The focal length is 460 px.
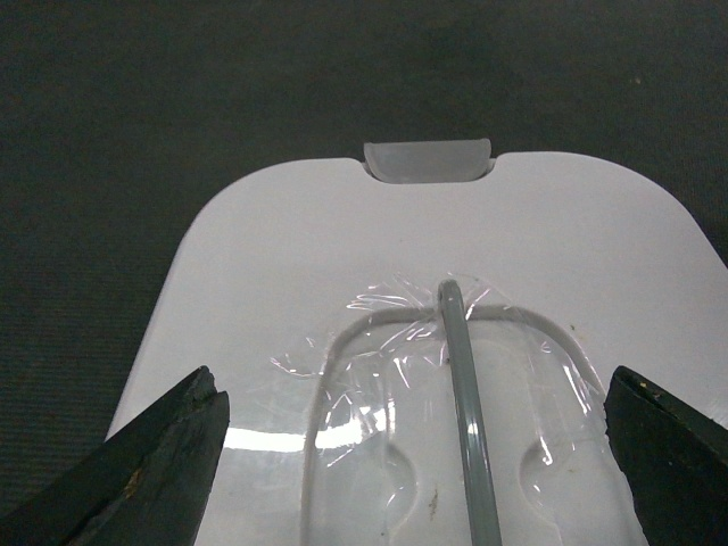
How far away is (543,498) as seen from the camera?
0.423ft

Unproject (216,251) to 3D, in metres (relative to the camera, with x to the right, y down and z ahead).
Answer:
(-0.066, -0.013, 0.195)

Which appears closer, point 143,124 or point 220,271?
point 220,271

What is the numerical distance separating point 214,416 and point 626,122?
30.3cm

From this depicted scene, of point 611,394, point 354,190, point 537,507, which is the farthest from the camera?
point 354,190

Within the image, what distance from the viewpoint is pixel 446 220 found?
0.657 ft

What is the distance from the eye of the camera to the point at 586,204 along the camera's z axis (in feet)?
0.676

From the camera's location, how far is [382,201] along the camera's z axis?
21.0cm

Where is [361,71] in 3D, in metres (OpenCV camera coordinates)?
(-0.008, -0.157, 0.337)

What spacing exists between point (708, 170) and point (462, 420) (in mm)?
218

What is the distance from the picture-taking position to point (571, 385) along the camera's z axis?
150mm

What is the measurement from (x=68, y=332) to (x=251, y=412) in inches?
4.08

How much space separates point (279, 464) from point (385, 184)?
0.439 feet

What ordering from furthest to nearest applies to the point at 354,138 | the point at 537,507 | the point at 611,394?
the point at 354,138, the point at 537,507, the point at 611,394

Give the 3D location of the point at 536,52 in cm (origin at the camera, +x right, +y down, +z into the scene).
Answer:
(12.5, -17.5, 34.6)

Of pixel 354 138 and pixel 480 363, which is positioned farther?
pixel 354 138

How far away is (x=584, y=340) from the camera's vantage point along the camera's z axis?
0.525 ft

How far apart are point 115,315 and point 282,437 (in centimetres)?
10.8

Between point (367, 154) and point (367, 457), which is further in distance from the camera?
point (367, 154)

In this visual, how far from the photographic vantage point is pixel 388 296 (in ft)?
0.573

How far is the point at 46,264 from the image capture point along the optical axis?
221 millimetres

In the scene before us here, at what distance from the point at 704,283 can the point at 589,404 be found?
76mm

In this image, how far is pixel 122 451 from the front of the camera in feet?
0.234
